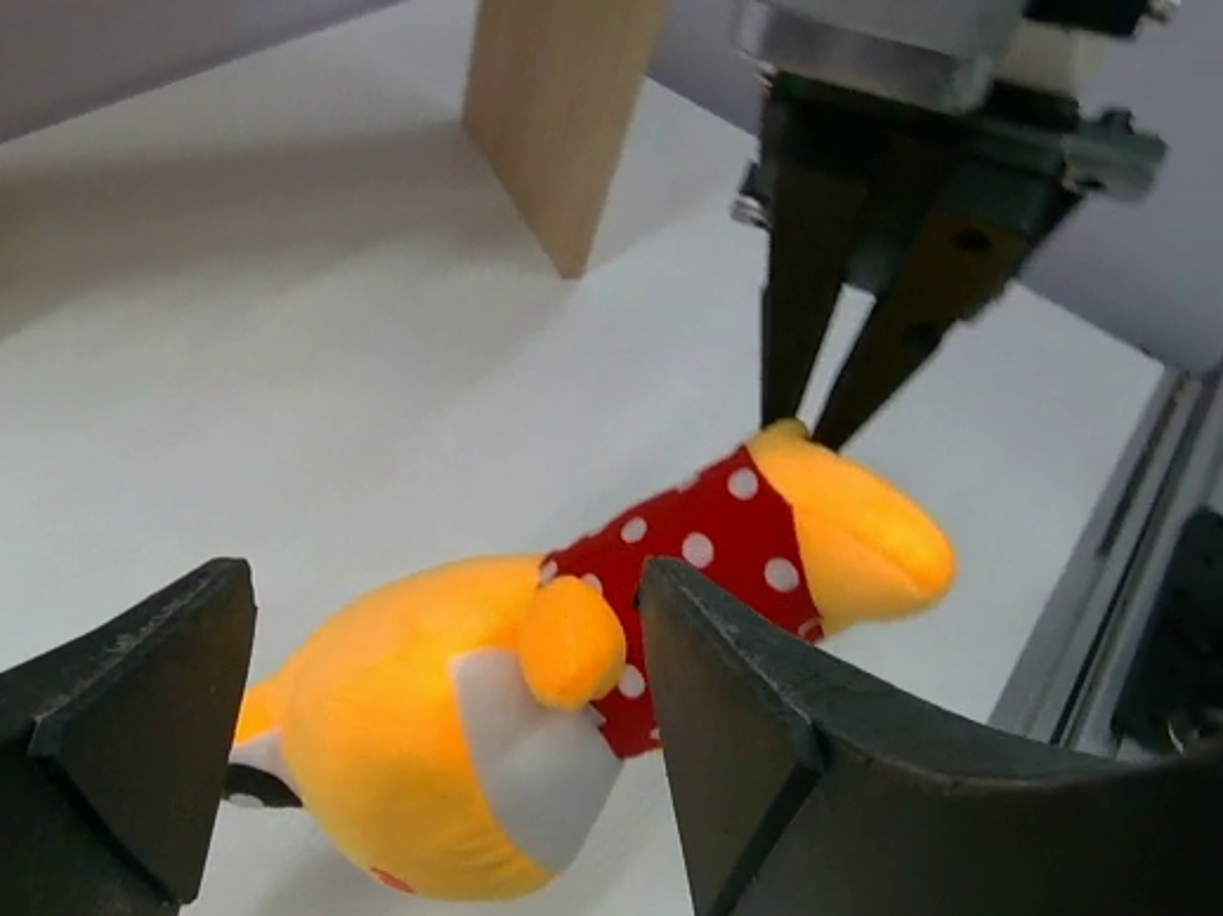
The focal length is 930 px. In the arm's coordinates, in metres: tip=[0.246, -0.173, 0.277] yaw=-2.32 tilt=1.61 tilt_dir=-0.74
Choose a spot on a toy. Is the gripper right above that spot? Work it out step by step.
Toy: at (456, 725)
Spot straight below the gripper: (407, 800)
Error right in the picture ≈ 0.010 m
Error up in the picture ≈ 0.012 m
Picture right, in the arm's axes = (cos(yaw), sin(yaw)) = (cos(-2.32), sin(-2.32)) = (-0.681, -0.732)
Picture up, in the arm's axes = (-sin(yaw), cos(yaw)) = (0.732, -0.681)
Move = error right × picture right + error up × picture up = 0.010 × (-0.681, -0.732) + 0.012 × (0.732, -0.681) = (0.002, -0.015) m
Goal = tip + move = (0.246, -0.173) + (0.002, -0.015) = (0.248, -0.188) m
Length of the move = √(0.002² + (-0.015)²) = 0.015 m
Lined up (within 0.02 m)? 0.015 < 0.02, so yes
